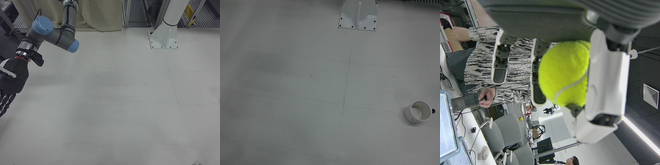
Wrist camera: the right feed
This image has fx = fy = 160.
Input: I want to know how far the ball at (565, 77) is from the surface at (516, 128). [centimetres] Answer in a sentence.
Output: The direct distance between the ball at (565, 77) and the surface at (516, 128) works out to 212.8 cm.
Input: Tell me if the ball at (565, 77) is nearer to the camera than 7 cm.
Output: nope
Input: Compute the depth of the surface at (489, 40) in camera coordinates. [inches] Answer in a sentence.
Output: The camera sees the surface at (489, 40) at a depth of 39.2 in.
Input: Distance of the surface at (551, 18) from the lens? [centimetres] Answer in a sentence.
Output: Along the camera's viewing axis, the surface at (551, 18) is 8.4 cm out.
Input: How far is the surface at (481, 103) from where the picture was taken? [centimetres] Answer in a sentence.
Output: Measured from the camera, the surface at (481, 103) is 90.4 cm away.
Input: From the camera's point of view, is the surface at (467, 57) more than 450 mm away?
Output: yep
